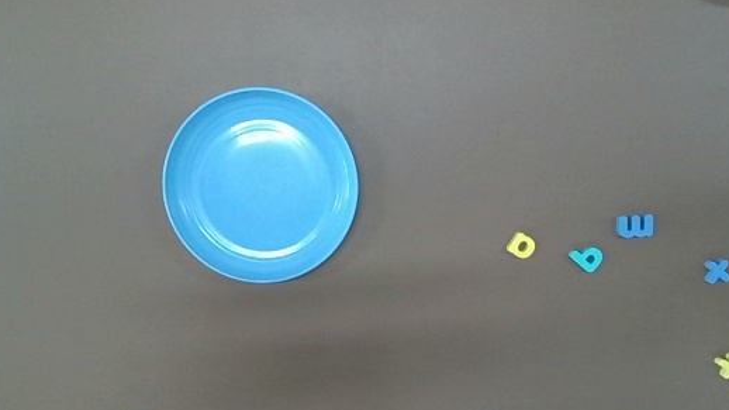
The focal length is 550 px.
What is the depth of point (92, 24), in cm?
55.3
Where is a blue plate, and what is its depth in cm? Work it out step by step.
Position in the image: (261, 186)
Edge pixels: (162, 185), (359, 185)
Size in pixels = 359 - 162 = 197 px
Actual size ≈ 19.9 cm
Distance from the camera = focal length · actual size / size in pixels = 550 · 19.9 / 197 = 55.6 cm
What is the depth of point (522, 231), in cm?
58.2
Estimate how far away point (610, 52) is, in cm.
55.8
